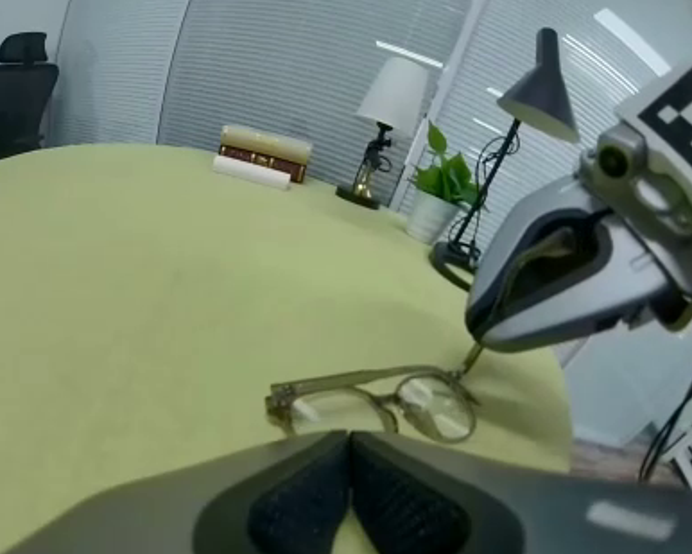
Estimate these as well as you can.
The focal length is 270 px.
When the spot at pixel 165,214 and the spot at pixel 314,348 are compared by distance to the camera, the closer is the spot at pixel 314,348.
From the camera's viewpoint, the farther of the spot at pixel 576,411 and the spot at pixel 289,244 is the spot at pixel 576,411.
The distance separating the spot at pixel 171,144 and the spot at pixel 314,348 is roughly 1318 mm.
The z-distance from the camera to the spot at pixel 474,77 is 758 mm.
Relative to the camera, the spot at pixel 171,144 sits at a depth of 1029 mm.
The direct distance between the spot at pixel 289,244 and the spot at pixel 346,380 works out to 195 mm.
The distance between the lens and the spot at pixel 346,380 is 155 mm.
